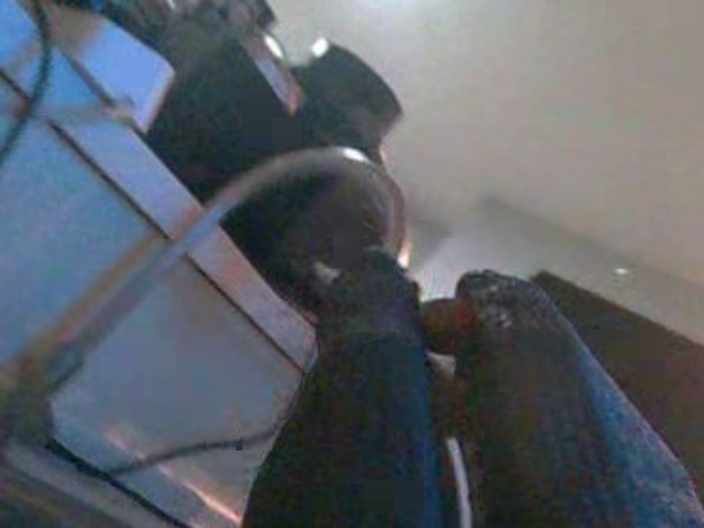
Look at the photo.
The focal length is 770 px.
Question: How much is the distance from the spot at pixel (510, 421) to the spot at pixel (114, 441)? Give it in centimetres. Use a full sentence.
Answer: The spot at pixel (114, 441) lies at a distance from the spot at pixel (510, 421) of about 67.2 cm.

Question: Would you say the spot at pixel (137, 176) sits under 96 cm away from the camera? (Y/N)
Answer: Y

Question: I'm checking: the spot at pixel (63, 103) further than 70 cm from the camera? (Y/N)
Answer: N

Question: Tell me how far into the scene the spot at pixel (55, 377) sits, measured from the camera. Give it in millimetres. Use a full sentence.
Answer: From the lens, the spot at pixel (55, 377) is about 576 mm away.

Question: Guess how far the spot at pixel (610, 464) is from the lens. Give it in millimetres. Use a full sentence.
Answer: From the viewpoint of this photo, the spot at pixel (610, 464) is 63 mm away.

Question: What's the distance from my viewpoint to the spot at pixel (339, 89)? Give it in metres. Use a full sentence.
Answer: Measured from the camera, the spot at pixel (339, 89) is 0.884 m away.

